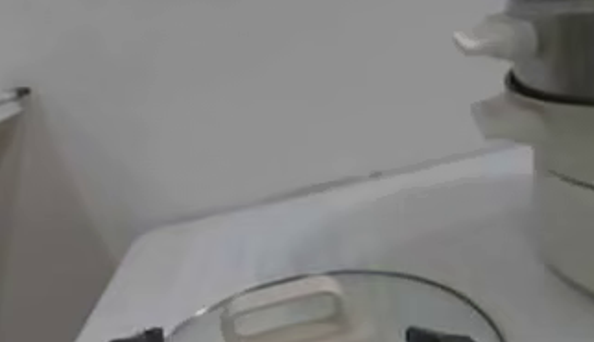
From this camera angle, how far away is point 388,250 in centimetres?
59.2

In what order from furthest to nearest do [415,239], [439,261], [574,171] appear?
1. [415,239]
2. [439,261]
3. [574,171]

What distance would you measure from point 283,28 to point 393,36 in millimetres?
135

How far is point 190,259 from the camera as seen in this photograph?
2.248 ft

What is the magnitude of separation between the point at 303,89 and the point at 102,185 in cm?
30.2

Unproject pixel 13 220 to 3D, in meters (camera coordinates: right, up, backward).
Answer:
(-0.401, -0.070, -0.829)

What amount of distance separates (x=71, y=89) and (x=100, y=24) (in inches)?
3.67

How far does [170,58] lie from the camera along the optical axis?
0.769m

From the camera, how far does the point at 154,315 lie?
0.569 metres

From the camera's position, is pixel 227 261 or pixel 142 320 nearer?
pixel 142 320

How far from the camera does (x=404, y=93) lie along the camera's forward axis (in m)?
0.779

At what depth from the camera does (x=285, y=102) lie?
2.571 ft

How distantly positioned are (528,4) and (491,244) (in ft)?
0.753

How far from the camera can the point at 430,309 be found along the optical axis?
18.58 inches

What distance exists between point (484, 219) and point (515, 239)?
0.202 ft

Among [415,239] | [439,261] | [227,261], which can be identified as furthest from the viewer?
[227,261]

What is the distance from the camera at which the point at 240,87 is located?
779 mm

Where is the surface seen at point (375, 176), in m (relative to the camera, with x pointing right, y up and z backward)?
(0.101, -0.008, -0.808)

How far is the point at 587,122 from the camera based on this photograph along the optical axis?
1.264ft

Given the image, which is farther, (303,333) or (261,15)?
(261,15)

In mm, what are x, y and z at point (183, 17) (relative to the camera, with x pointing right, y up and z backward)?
(-142, 189, -755)
